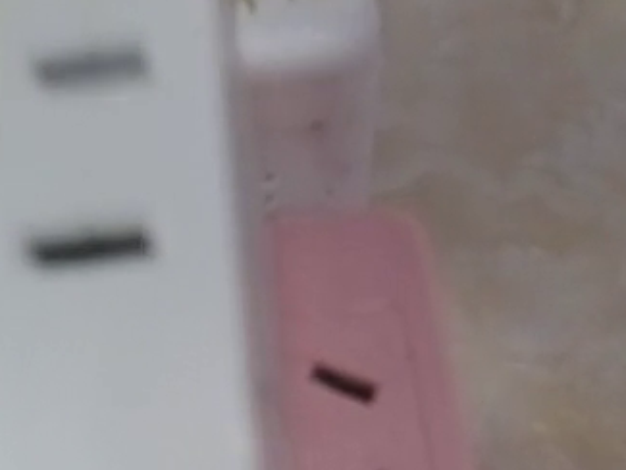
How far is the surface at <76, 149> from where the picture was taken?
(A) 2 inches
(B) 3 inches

(A) 2 inches

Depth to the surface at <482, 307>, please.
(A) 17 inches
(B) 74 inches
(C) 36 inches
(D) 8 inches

(D) 8 inches

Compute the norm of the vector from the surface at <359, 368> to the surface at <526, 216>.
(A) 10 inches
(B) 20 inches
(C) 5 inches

(C) 5 inches

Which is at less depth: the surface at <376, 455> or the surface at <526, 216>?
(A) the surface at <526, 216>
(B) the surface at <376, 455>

(B) the surface at <376, 455>

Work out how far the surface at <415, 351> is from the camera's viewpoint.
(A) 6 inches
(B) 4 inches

(B) 4 inches

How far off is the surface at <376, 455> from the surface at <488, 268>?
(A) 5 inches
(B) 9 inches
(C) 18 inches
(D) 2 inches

(A) 5 inches

